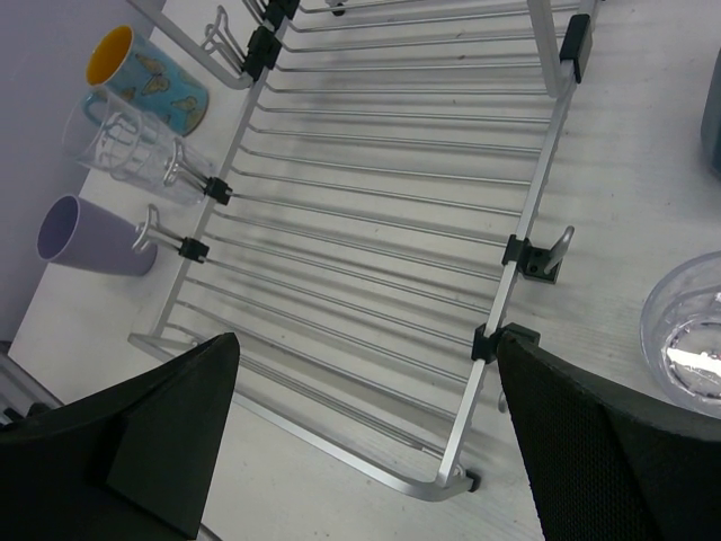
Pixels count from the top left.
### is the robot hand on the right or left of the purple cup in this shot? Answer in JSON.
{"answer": "right"}

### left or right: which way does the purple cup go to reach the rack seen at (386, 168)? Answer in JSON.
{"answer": "right"}

